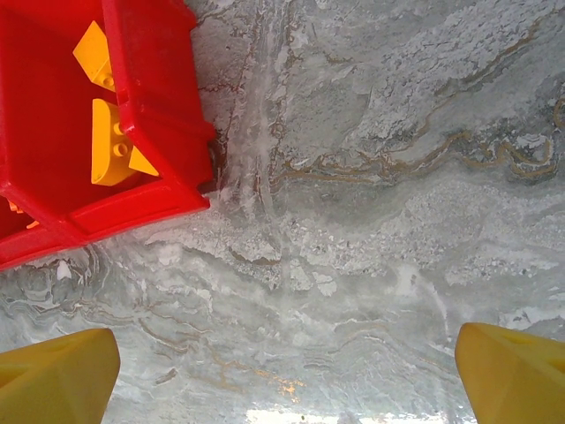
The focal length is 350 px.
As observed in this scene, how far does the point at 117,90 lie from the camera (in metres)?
0.178

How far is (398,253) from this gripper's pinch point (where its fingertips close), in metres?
0.115

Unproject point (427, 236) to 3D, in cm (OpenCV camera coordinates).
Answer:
(7.7, 1.3, 18.3)

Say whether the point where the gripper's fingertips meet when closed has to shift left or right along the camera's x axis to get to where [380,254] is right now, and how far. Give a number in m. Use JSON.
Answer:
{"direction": "right", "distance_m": 0.053}

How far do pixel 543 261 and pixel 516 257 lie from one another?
1.1 centimetres

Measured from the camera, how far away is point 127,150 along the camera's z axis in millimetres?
248

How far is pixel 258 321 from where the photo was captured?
0.225 meters

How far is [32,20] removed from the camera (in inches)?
9.67

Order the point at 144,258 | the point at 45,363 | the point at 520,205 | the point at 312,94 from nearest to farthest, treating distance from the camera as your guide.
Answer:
the point at 45,363 < the point at 520,205 < the point at 312,94 < the point at 144,258

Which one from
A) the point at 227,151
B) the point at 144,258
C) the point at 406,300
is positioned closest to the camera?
the point at 406,300

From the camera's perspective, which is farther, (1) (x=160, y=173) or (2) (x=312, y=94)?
(2) (x=312, y=94)

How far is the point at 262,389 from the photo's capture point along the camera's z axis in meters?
0.222

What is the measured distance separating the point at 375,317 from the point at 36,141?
0.245 metres

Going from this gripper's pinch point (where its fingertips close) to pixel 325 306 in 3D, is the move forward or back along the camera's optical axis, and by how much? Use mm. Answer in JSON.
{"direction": "forward", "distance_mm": 113}

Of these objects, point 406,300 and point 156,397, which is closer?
point 406,300

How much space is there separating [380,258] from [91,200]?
0.685ft

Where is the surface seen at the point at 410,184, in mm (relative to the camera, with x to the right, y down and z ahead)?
(69, -15, 188)

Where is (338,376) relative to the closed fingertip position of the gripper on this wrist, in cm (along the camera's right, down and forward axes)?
(3.1, 6.1, 10.7)

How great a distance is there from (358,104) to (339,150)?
0.029 m

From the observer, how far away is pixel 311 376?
0.208 metres

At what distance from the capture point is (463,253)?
175 millimetres

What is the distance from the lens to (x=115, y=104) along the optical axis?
0.282 meters

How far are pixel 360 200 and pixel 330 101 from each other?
0.064 metres

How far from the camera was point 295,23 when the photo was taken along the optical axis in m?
0.223

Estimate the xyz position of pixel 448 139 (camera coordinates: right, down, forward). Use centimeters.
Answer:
(8.7, -3.8, 18.0)

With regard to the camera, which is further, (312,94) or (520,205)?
(312,94)

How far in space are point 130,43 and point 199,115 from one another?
0.061m
